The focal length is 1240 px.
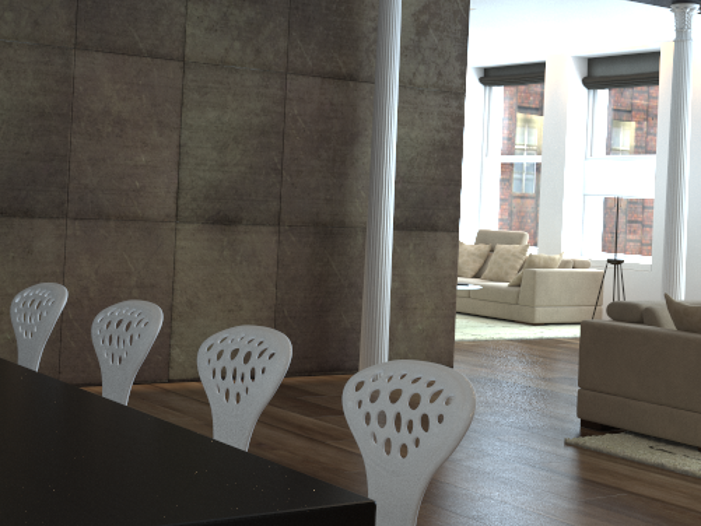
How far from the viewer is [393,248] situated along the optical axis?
8.70 m

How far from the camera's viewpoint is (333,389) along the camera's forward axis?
25.7ft

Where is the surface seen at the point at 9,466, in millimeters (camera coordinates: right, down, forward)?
(-533, 317, 1957)

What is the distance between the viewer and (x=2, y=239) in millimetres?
7091

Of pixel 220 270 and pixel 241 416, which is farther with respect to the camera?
pixel 220 270

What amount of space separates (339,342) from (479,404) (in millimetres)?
1340

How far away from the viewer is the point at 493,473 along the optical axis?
5576mm

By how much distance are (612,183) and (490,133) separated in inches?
157

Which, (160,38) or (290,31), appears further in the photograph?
(290,31)

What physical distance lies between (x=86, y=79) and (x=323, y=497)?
19.2 feet

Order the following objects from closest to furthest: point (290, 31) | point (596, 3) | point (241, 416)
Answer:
point (241, 416)
point (290, 31)
point (596, 3)

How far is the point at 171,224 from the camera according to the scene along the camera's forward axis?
770 centimetres

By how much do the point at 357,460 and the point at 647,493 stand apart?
1.28 m

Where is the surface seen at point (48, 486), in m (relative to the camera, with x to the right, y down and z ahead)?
(-0.44, 0.33, 1.84)

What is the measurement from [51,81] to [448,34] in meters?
3.02

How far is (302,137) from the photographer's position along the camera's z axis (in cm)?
820

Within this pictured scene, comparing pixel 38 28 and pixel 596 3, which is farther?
pixel 596 3

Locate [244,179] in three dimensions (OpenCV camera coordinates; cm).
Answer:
(-69, -54, 797)

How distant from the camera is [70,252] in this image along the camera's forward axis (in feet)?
24.1

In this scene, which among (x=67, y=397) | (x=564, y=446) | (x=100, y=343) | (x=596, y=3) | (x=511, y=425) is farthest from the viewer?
(x=596, y=3)

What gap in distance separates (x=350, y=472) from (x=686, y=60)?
5755 mm

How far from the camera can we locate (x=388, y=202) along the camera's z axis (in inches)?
325

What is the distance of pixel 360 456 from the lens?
5.80 meters
